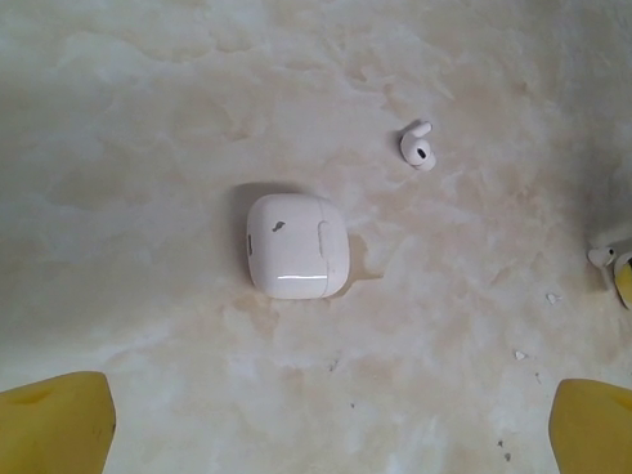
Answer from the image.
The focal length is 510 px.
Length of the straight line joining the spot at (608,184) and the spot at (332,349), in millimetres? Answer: 290
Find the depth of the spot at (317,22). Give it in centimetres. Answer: 27.3
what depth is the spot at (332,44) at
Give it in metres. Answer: 0.275
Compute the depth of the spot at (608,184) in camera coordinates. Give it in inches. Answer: 15.4
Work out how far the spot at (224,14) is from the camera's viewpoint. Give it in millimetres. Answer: 243
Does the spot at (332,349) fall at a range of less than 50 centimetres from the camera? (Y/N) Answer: Y
